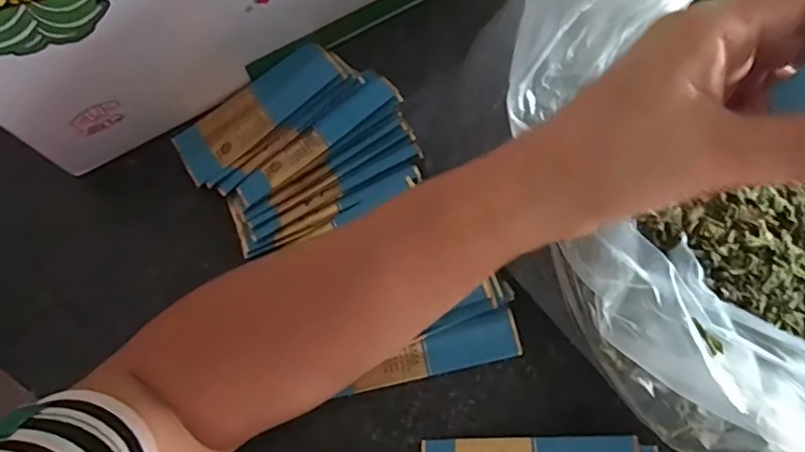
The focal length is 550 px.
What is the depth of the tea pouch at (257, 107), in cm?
39.9
